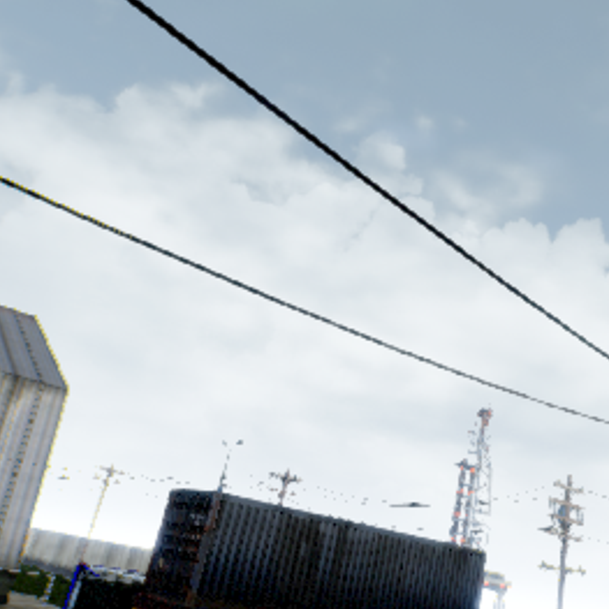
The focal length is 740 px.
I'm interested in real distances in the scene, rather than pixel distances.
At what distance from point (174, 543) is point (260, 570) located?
2634 millimetres

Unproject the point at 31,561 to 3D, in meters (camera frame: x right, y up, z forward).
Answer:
(-26.80, -26.13, 86.54)

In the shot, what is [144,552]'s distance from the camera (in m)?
68.5

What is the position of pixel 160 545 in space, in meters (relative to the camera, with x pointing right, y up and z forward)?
(-3.92, -7.08, 24.11)

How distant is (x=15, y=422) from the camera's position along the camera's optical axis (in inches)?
1744

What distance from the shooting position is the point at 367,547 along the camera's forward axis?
25.7 m

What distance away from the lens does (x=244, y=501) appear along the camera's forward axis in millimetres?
23241

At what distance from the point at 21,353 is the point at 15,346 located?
93 cm

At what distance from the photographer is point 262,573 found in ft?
76.6

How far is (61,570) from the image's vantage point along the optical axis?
262ft

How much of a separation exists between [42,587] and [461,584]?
141 feet

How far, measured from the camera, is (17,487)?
43325 mm

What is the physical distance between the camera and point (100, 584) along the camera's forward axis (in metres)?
26.1

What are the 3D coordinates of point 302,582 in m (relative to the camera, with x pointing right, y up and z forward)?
(0.23, -8.46, 24.07)

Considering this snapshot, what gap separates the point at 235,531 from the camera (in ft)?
75.4
